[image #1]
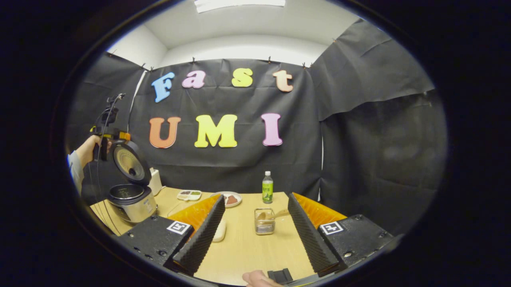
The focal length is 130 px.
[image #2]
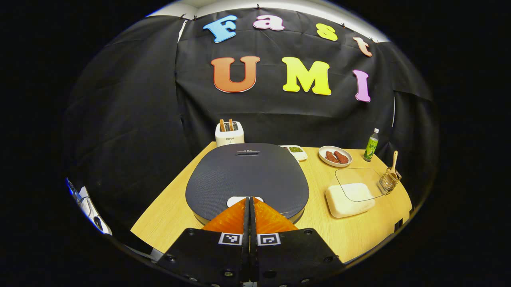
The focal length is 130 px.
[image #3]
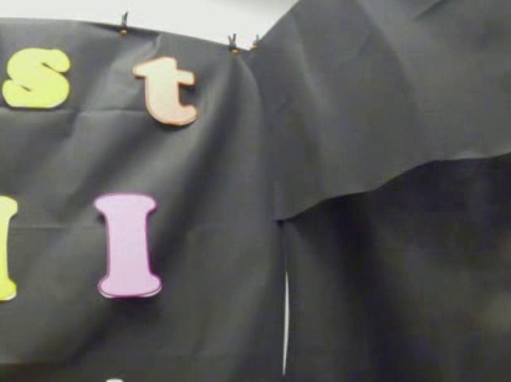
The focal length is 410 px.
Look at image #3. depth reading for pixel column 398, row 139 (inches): 34.1
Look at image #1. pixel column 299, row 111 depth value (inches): 41.8
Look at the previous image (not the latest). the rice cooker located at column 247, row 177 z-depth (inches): 7.5
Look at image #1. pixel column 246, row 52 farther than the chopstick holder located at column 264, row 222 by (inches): 24.4
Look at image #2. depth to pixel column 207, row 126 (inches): 32.8
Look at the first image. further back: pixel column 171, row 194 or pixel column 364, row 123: pixel column 171, row 194
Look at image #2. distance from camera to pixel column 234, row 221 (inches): 3.5
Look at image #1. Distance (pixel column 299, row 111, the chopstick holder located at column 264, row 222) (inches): 39.9
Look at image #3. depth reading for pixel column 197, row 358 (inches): 38.0
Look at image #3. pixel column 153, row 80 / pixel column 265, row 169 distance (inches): 17.9
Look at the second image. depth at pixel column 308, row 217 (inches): 11.1
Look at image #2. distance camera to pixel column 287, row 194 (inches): 6.2
